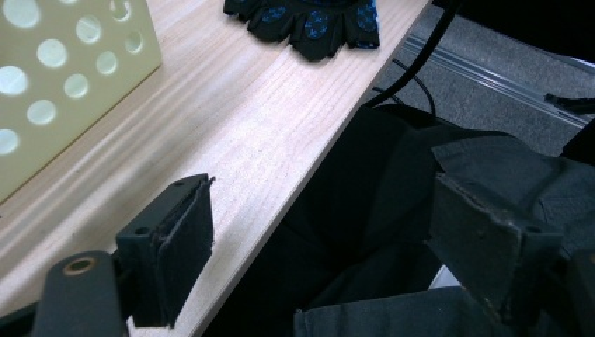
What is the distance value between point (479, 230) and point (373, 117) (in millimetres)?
214

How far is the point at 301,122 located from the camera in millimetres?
144

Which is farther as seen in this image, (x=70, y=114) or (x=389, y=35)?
(x=389, y=35)

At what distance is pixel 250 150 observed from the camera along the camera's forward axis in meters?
0.135

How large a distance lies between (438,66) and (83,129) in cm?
106.4

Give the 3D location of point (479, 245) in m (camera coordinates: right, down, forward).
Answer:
(0.044, 0.019, 0.073)

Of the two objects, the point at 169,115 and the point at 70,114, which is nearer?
the point at 70,114

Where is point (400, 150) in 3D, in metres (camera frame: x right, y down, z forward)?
(0.089, -0.014, 0.257)

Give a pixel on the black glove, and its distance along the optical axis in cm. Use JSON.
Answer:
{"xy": [309, 21], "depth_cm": 16.7}

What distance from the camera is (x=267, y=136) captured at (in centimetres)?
13.9

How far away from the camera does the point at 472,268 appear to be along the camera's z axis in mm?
76

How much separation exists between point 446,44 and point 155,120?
1.111 meters

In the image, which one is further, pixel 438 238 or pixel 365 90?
pixel 365 90

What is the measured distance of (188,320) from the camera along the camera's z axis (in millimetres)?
95

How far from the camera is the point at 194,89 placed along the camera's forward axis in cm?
14.8

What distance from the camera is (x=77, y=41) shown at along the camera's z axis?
4.19 inches

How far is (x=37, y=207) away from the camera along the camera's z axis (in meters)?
0.115

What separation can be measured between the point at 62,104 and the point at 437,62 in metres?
1.080
